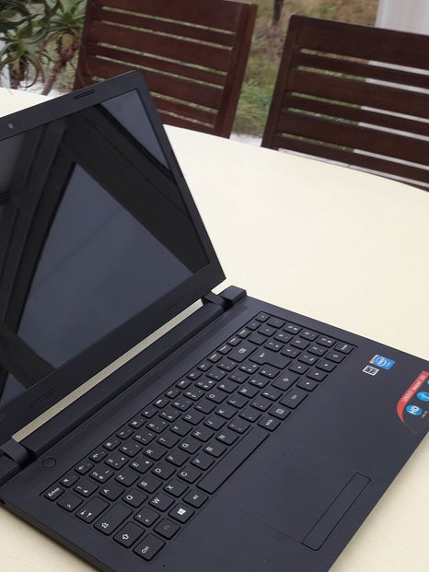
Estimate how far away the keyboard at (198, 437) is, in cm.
66.9
